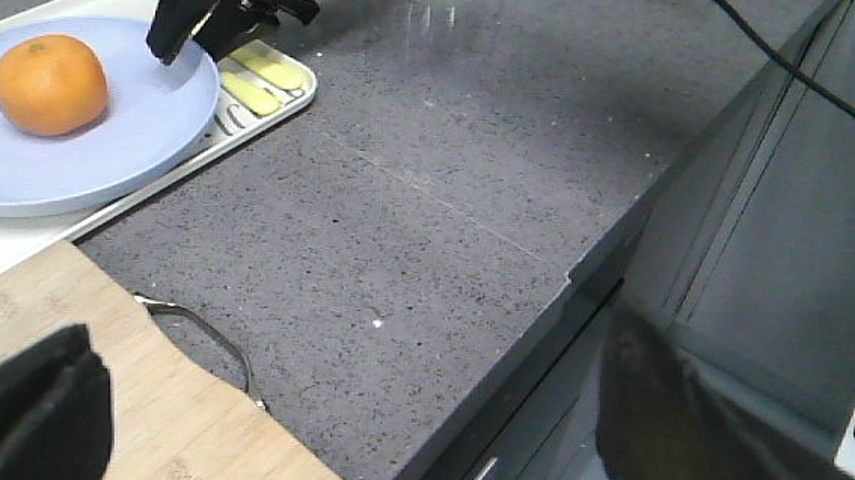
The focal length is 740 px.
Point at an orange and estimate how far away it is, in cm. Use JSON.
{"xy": [49, 83], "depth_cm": 49.0}
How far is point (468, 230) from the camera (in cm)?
48.2
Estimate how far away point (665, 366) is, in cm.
9.2
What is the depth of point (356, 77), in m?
0.607
